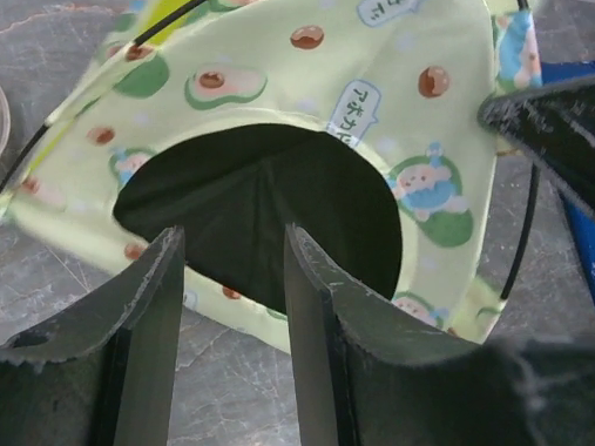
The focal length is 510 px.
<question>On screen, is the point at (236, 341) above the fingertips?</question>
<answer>no</answer>
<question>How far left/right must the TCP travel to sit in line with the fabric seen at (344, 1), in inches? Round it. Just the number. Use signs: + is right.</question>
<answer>2</answer>
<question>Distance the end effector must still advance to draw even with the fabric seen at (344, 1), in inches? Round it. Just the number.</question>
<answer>6</answer>
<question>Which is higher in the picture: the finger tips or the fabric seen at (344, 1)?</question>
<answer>the fabric seen at (344, 1)</answer>
